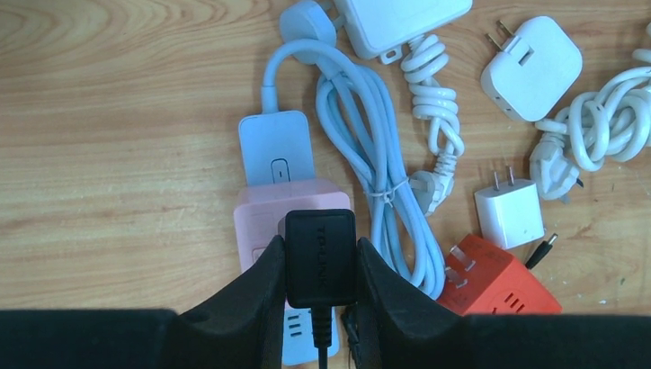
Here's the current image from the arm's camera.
From the lens, the spot at (415,60) is about 25.3 centimeters away.
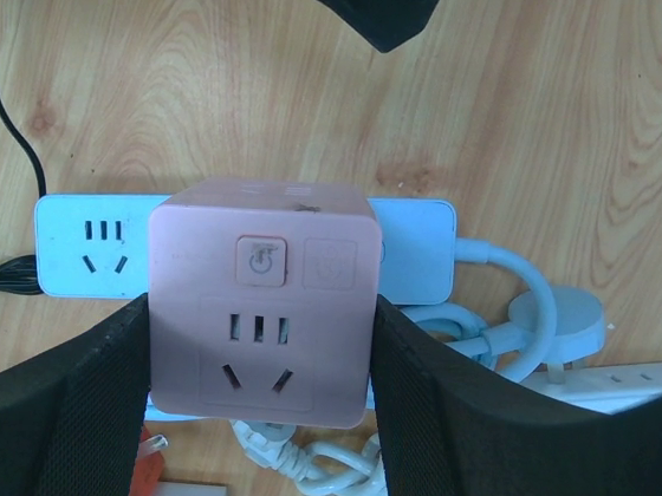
From the lens, the spot at (242,12) is about 21.8 centimeters away.
